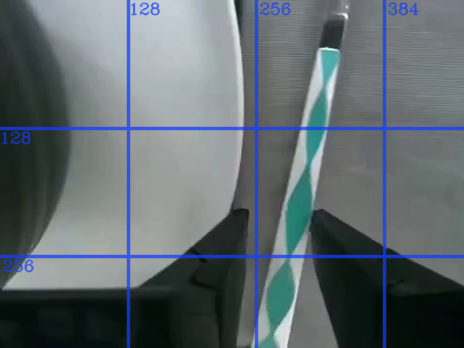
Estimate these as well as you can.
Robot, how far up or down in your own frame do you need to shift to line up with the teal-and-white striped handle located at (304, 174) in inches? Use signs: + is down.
-0.6
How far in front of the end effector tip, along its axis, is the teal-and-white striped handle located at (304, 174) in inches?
0.4
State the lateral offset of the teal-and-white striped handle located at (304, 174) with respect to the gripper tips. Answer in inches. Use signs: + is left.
-0.3
